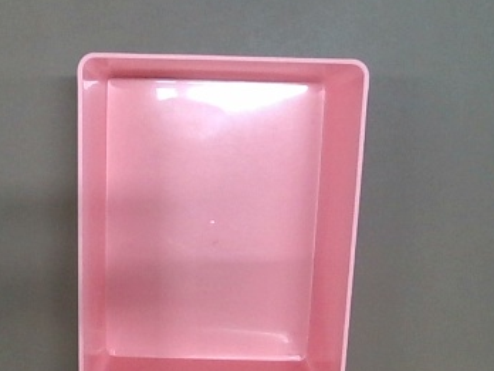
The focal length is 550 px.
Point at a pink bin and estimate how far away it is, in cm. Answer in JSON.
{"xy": [222, 161], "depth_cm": 56.1}
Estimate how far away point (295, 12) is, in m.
0.536
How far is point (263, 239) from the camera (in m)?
0.573
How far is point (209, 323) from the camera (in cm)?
59.0
